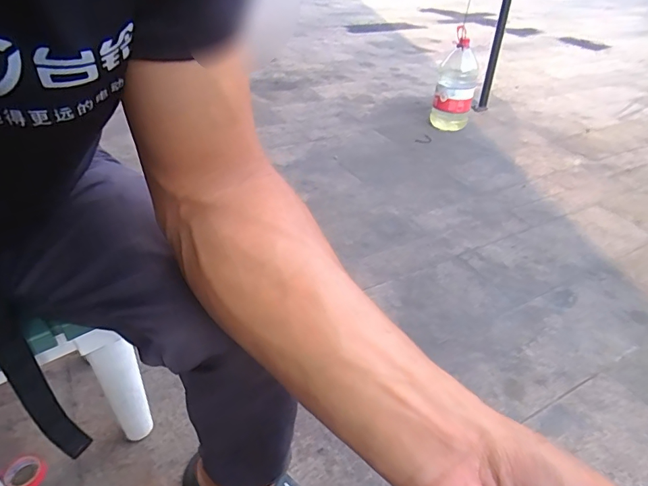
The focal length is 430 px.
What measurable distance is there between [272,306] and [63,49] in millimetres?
155

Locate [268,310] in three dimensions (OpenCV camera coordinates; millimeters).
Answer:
(-30, 36, 235)

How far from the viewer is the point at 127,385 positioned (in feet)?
1.993

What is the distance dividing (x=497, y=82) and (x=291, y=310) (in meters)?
2.256

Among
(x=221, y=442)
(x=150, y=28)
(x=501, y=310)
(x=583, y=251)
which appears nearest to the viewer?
(x=150, y=28)

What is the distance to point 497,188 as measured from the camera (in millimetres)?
1425

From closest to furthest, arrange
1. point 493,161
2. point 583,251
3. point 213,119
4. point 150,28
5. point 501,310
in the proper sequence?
1. point 150,28
2. point 213,119
3. point 501,310
4. point 583,251
5. point 493,161

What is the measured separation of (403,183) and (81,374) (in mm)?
975

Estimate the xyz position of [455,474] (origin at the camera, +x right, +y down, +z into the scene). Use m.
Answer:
(0.056, 0.098, 0.183)

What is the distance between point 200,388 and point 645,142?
2.108 metres

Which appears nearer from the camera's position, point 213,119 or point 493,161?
point 213,119

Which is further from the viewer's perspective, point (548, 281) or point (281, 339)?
point (548, 281)

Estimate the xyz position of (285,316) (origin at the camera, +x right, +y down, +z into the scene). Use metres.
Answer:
(-0.020, 0.039, 0.230)

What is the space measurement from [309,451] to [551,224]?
940 millimetres

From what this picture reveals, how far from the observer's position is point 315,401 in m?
0.218

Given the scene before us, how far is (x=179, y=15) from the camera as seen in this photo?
21.8cm

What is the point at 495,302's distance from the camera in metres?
0.999

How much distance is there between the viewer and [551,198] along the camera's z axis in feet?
4.504

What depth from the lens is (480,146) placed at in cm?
166.1

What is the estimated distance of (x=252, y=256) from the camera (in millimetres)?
248

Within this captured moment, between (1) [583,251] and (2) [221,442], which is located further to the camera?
(1) [583,251]

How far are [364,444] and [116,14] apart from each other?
23.1cm

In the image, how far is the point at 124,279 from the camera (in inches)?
14.12
